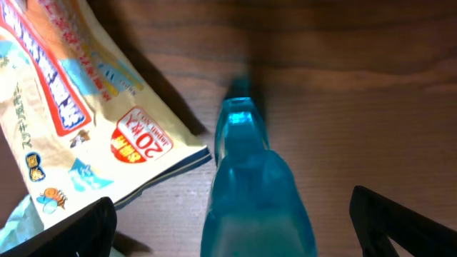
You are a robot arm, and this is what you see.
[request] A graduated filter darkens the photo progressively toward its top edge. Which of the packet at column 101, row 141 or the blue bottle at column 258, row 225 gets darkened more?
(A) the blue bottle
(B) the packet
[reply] B
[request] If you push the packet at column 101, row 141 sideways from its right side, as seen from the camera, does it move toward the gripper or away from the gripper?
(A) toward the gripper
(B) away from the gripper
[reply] B
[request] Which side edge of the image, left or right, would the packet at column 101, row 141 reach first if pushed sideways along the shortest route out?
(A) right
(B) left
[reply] B
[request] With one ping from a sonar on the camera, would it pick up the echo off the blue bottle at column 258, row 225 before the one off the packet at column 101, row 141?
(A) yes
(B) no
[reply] A
